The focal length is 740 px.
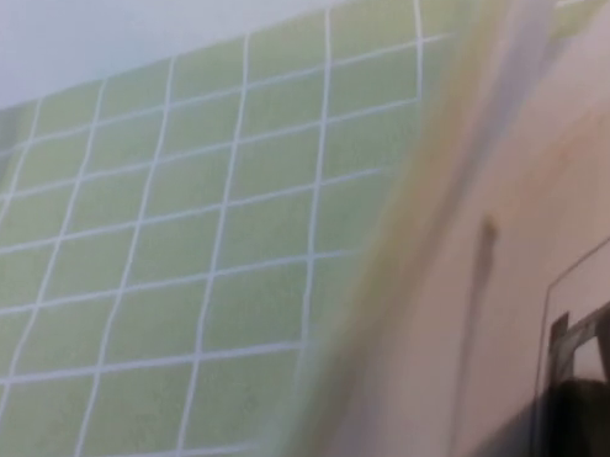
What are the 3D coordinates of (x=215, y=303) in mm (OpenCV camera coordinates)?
(-41, 34, 336)

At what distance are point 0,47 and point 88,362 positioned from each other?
7.96 inches

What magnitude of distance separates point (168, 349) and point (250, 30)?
185 millimetres

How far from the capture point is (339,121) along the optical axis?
1.232 ft

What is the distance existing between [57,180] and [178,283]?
0.13 metres

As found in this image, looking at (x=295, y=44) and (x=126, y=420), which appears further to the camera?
(x=295, y=44)

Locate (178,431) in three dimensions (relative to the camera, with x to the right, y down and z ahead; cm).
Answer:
(-5.3, 8.5, 31.1)

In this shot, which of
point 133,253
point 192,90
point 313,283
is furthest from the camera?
point 192,90

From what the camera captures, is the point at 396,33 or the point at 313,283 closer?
the point at 313,283

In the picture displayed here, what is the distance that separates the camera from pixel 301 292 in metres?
0.32

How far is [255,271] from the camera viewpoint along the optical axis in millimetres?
338

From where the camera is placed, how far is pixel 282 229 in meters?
0.35

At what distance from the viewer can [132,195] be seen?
404mm

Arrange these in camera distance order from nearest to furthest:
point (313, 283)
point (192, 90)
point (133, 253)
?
point (313, 283) → point (133, 253) → point (192, 90)

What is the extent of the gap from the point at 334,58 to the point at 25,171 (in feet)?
0.65

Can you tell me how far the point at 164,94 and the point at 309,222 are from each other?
15.6 cm

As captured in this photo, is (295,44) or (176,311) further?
(295,44)

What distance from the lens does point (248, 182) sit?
0.38 m

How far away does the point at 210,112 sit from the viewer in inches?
16.58

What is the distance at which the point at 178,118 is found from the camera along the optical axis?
1.410 feet

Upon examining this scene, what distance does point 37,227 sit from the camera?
1.370 ft

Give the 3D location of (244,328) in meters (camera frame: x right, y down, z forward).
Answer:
(-0.026, 0.043, 0.322)
